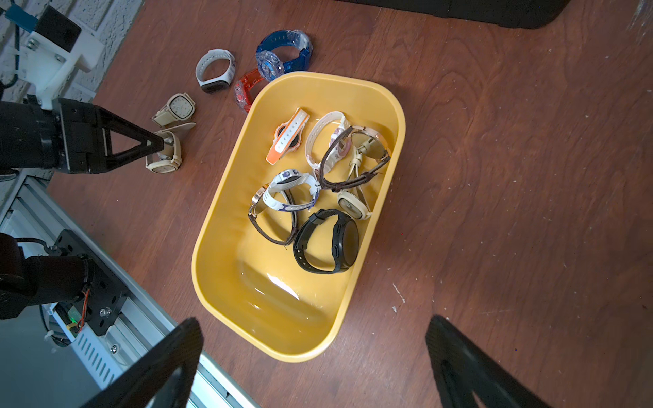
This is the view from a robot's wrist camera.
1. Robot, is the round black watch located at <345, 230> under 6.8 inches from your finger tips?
yes
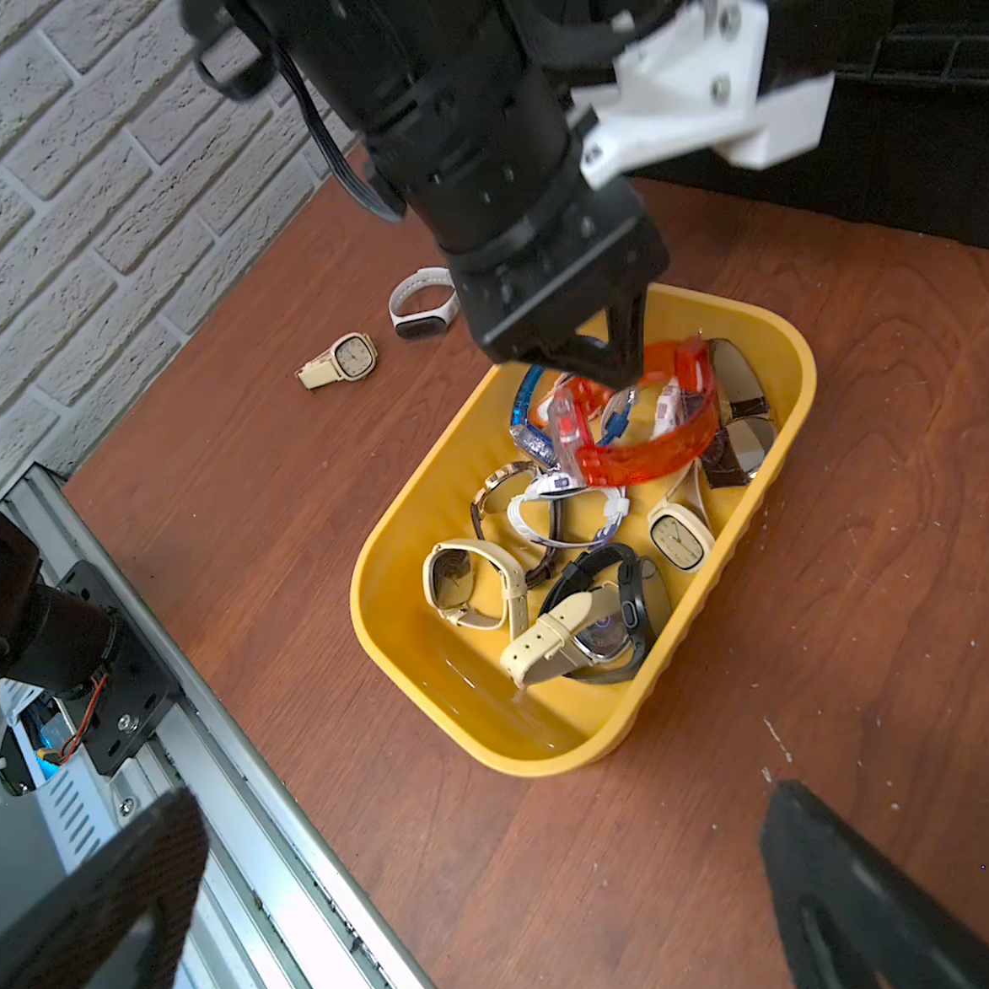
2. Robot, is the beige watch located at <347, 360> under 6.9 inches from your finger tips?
no
